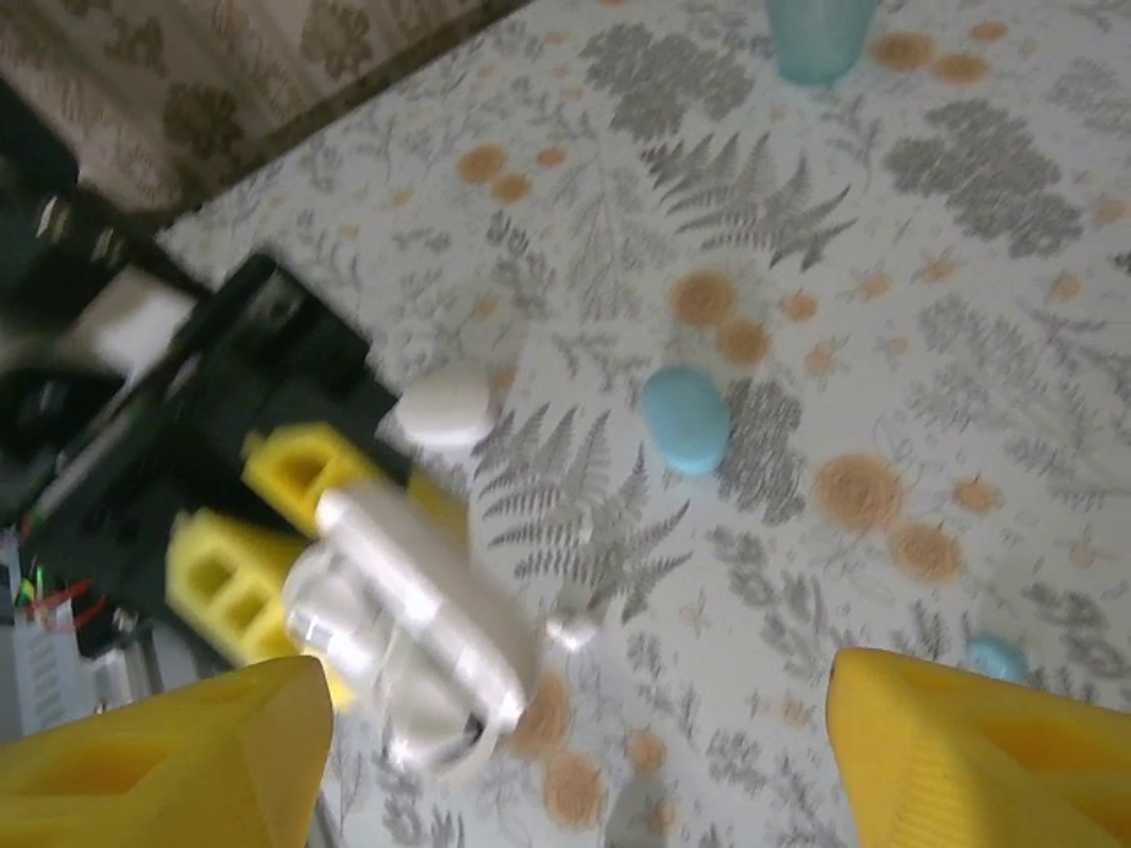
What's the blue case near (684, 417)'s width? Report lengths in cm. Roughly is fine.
4 centimetres
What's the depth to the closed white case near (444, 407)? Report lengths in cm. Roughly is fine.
40 centimetres
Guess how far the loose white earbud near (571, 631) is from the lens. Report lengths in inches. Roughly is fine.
13 inches
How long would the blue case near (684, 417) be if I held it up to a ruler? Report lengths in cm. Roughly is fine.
6 centimetres
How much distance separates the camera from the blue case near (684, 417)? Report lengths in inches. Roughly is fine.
14 inches
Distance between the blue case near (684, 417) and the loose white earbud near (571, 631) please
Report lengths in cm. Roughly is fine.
12 centimetres
